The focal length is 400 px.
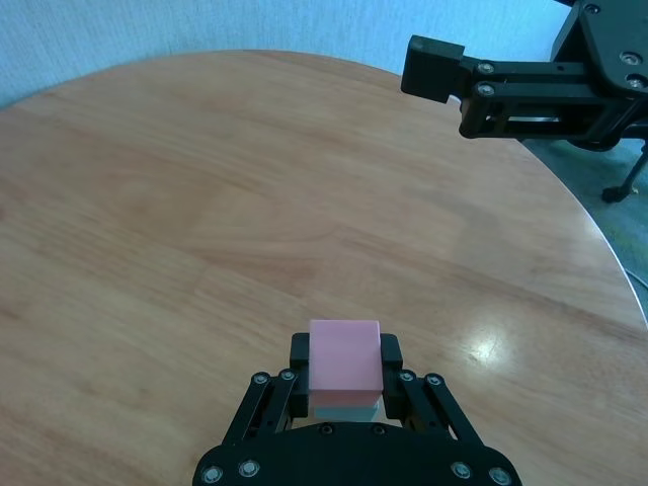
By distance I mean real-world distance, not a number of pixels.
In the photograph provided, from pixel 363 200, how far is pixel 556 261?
15.8 cm

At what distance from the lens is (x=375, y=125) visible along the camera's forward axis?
394 mm

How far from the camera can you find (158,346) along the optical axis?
0.252 metres

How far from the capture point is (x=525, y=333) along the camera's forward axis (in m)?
0.271

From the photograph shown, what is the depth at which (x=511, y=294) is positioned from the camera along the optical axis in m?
0.289

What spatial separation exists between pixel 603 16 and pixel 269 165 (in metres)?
0.262

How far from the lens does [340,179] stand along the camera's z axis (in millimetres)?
347

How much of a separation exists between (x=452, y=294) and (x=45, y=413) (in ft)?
0.877

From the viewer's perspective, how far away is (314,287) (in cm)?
28.4

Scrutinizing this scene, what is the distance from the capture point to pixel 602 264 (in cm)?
30.8

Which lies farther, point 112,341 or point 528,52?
point 528,52

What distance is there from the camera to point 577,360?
0.855ft

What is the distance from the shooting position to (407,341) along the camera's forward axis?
10.35 inches

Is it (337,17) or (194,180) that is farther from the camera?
(337,17)

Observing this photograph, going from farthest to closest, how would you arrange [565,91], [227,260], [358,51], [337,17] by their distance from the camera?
[358,51]
[337,17]
[227,260]
[565,91]

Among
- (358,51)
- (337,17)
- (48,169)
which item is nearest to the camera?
(48,169)

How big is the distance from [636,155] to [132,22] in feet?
6.342

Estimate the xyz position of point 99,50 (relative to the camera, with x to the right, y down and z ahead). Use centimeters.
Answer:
(-23.0, -20.7, 41.2)

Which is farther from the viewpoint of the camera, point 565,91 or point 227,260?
point 227,260

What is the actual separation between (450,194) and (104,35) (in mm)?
382

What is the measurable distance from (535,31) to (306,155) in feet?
3.320

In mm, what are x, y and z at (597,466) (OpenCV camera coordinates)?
(159, 125, 225)

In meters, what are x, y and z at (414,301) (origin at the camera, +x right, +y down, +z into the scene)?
(0.067, 0.038, 0.281)
